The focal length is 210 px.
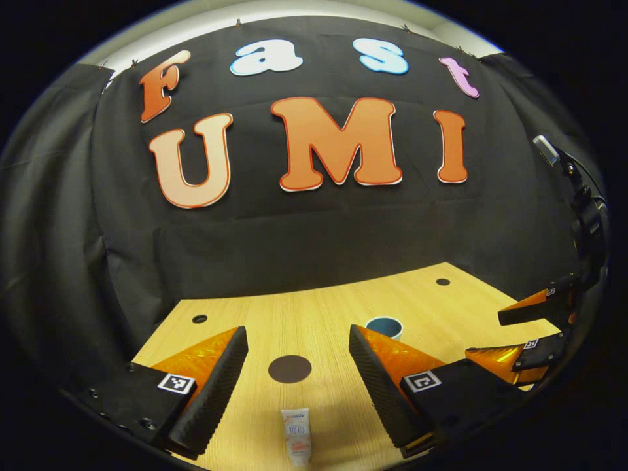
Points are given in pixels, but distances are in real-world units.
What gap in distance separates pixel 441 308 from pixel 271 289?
1.821 ft

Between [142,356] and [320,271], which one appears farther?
[320,271]

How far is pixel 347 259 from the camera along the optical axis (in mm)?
680

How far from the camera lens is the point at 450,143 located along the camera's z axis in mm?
560

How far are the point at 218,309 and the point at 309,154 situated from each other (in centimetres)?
62.1

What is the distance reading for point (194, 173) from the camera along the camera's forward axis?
1.755 feet

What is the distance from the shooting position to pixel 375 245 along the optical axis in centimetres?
67.6

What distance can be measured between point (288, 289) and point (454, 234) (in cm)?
68.0

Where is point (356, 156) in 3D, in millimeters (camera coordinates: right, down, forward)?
(130, -264, 567)

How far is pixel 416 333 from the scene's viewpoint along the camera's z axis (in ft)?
1.370

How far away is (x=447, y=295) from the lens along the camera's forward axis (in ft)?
1.789

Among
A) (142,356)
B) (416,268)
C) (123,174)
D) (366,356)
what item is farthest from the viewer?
(416,268)

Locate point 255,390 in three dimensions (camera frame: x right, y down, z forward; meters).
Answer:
(-0.107, 0.351, 0.293)

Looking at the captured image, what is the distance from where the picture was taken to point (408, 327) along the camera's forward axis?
1.468ft

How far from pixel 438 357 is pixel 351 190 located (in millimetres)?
555

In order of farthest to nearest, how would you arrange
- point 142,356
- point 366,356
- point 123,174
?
point 123,174
point 142,356
point 366,356

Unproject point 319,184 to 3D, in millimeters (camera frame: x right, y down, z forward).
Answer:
(18, -167, 585)

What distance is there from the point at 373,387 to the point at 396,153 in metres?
0.669

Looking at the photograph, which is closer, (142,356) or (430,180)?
(142,356)

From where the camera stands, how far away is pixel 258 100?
48.1cm

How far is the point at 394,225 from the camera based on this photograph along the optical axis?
0.660m

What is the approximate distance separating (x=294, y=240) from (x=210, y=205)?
0.288m

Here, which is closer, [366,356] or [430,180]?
[366,356]
